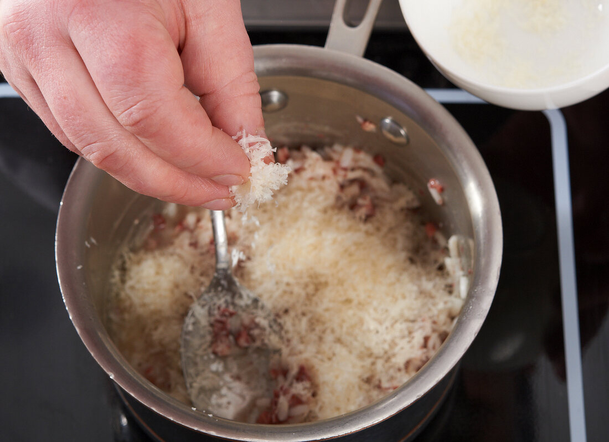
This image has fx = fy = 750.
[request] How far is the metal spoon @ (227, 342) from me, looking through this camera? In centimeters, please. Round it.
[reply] 31
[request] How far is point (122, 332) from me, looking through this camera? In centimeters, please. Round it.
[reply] 31
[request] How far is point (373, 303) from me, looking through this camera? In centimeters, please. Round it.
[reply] 31
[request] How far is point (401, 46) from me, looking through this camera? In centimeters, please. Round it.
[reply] 34
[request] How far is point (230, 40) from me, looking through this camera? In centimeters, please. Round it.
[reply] 23
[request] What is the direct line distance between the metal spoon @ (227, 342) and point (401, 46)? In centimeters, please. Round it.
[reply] 15
